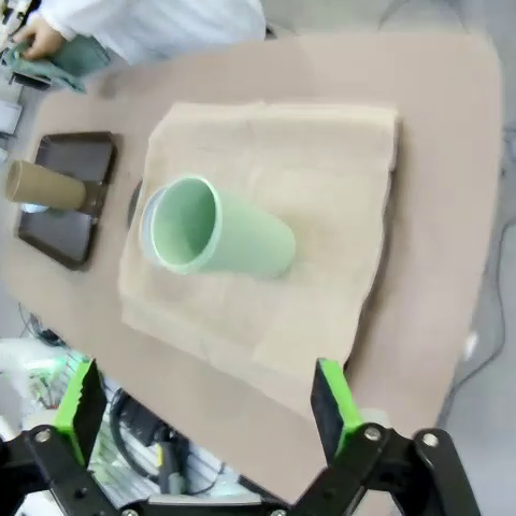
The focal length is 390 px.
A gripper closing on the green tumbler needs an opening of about 7.8cm.
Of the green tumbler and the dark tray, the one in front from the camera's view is the green tumbler.
